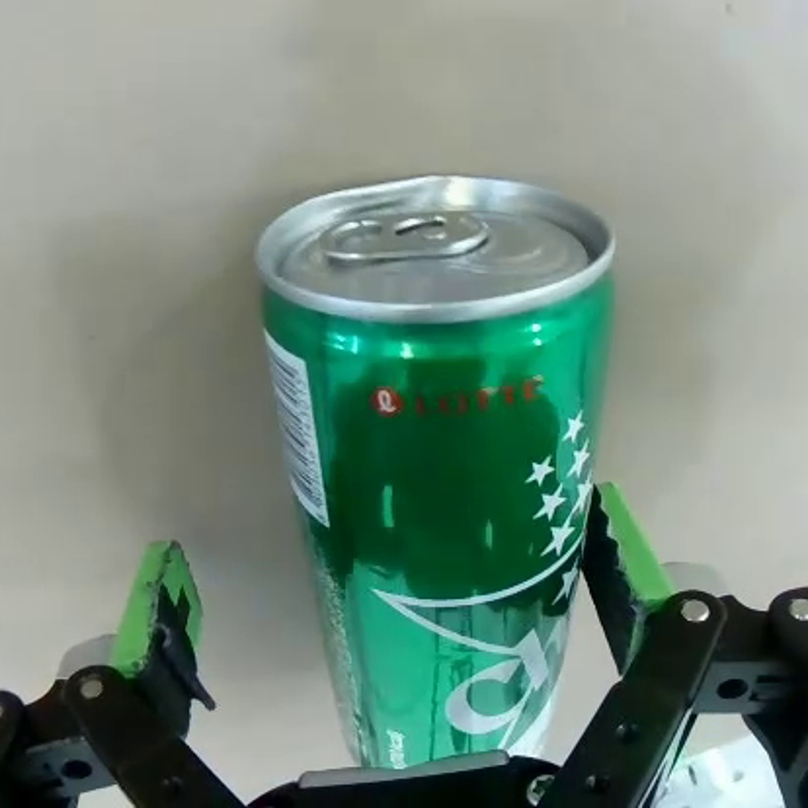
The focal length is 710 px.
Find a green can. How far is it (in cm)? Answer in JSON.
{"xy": [438, 305], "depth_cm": 8.9}
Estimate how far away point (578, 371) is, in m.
0.099
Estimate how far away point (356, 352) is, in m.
0.090
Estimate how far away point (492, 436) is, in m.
0.095
